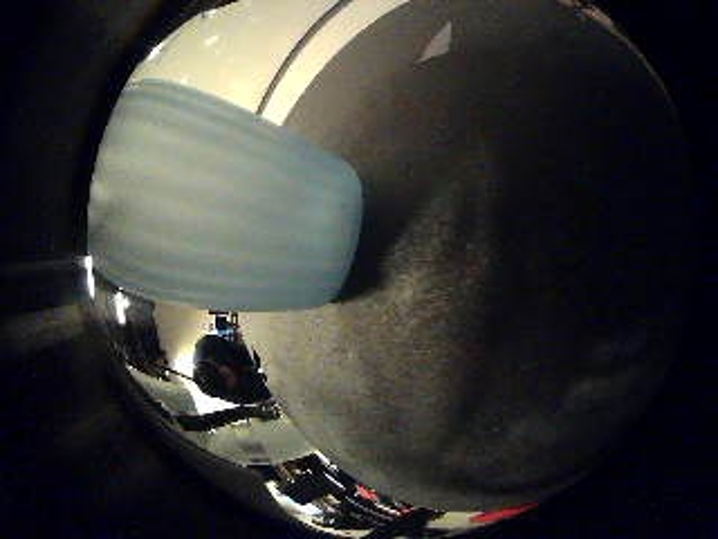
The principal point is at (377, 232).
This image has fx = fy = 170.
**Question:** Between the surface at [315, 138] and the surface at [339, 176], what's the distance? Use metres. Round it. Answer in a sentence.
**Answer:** The 3D distance between the surface at [315, 138] and the surface at [339, 176] comes to 0.13 metres.

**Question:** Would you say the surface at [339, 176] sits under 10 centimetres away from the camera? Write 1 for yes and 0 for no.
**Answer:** 1

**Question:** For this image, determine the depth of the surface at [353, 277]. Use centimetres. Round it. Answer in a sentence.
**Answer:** Measured from the camera, the surface at [353, 277] is 7 centimetres away.

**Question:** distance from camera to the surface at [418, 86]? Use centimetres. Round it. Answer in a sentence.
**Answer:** In this image, the depth of the surface at [418, 86] is roughly 7 centimetres.

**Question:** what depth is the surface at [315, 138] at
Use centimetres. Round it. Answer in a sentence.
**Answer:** Looking through the camera, the surface at [315, 138] is about 15 centimetres away.

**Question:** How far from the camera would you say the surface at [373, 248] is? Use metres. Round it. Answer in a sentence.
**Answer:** From the viewpoint of this photo, the surface at [373, 248] is 0.06 metres away.

